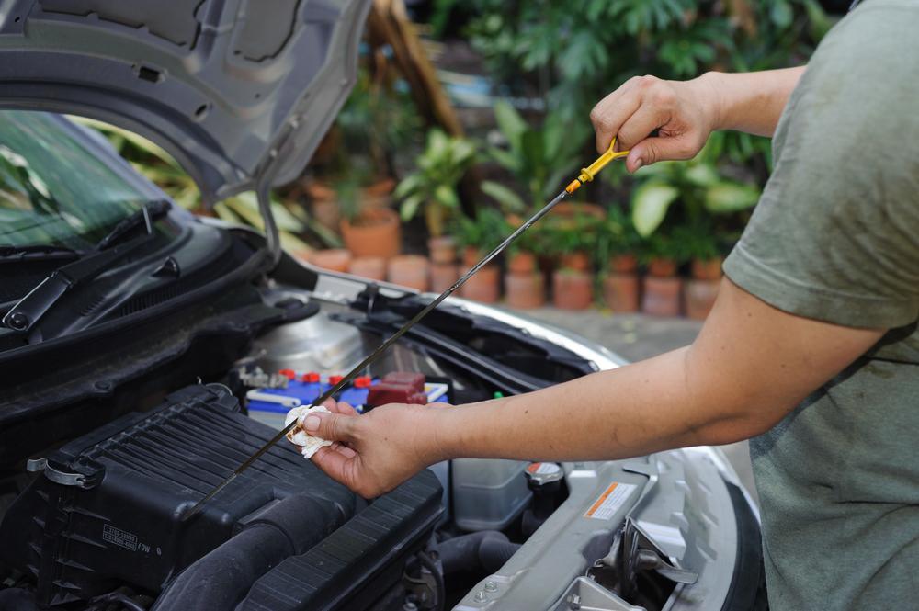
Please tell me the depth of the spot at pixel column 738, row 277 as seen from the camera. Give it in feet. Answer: ~3.4 ft
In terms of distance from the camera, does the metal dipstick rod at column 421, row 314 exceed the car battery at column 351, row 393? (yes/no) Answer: no
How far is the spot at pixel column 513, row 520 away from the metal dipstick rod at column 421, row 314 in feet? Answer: ~1.3 ft
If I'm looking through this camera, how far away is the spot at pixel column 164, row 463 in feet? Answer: ~4.4 ft
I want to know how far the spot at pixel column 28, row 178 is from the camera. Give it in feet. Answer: ~5.3 ft
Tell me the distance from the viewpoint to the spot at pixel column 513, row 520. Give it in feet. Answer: ~5.1 ft
